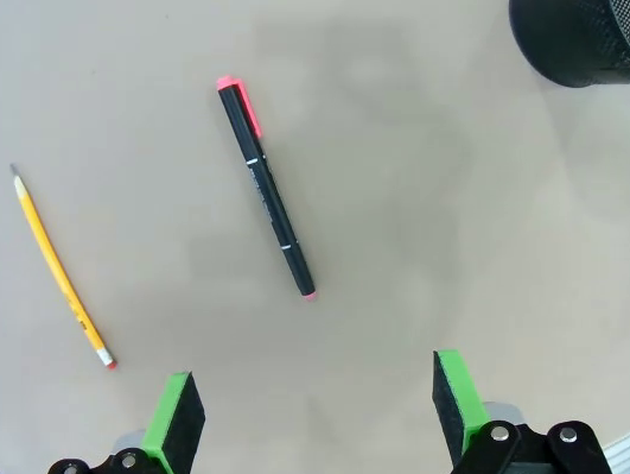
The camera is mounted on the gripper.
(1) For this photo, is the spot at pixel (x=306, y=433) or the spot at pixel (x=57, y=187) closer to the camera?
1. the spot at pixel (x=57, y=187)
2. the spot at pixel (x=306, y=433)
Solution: 1
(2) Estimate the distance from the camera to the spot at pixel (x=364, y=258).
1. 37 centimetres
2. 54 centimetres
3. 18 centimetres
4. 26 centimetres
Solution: 4
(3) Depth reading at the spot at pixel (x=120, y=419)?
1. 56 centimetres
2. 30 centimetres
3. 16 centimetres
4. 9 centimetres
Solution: 2
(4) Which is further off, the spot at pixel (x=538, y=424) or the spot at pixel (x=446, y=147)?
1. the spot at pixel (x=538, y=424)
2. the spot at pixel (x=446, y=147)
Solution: 1
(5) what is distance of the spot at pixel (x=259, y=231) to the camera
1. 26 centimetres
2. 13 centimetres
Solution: 1
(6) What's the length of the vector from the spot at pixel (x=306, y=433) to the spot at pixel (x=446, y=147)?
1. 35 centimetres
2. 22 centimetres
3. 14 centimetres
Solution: 2
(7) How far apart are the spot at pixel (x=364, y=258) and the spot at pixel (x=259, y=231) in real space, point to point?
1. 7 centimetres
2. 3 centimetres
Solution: 1
